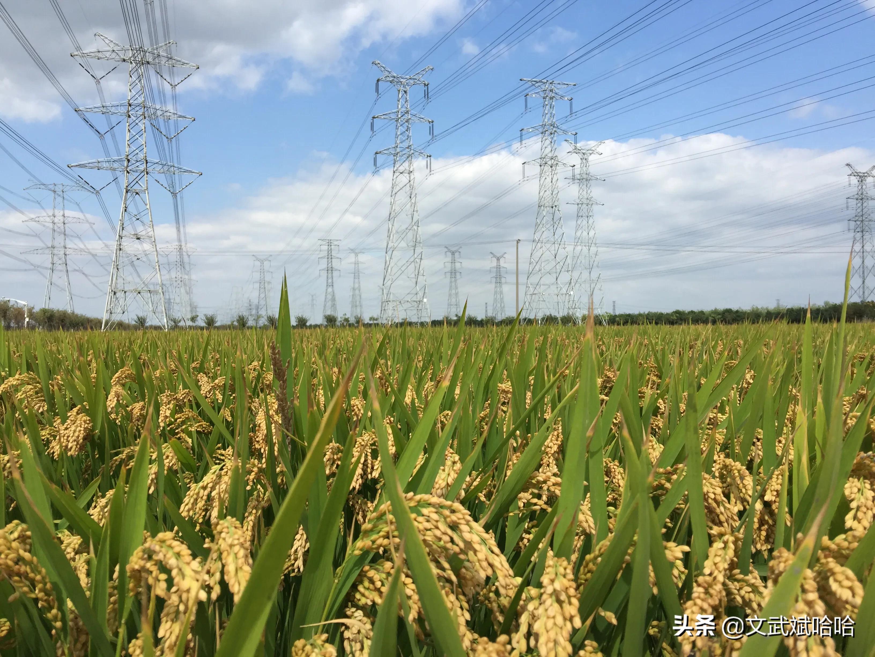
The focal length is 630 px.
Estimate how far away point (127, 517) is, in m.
0.797
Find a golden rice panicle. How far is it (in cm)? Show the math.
Pixel: (228, 557)
Edges: (227, 518), (234, 603)
Size in the image = sqrt((234 - 227)**2 + (603 - 518)**2) = 85 px
Real size ~ 9.0 cm
Distance from the camera = focal length * real size / size in the image = 630 * 9.0 / 85 = 66.7 cm
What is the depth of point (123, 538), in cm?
78.2
